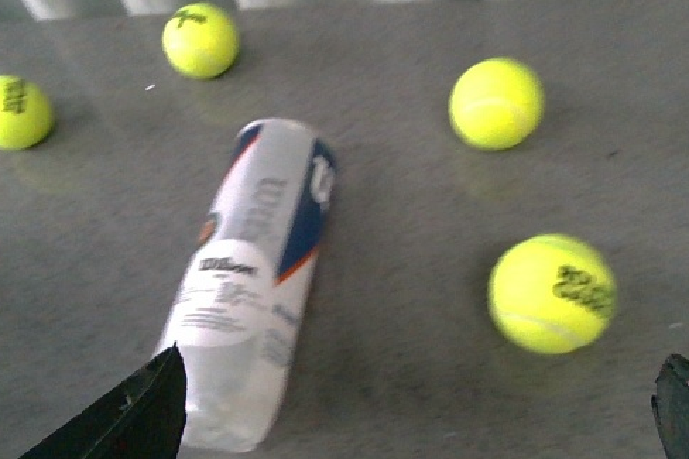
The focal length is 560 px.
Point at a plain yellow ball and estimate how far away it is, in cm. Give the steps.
Position in the image: (199, 37)
Edge pixels: (168, 57), (233, 25)
Size in pixels = sqrt((233 - 168)^2 + (57 - 25)^2) = 72 px
Actual size ≈ 6.9 cm
Depth = focal length * actual size / size in pixels = 560 * 6.9 / 72 = 53.7 cm
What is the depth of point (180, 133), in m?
0.527
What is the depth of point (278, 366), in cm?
31.6
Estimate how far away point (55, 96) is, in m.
0.600
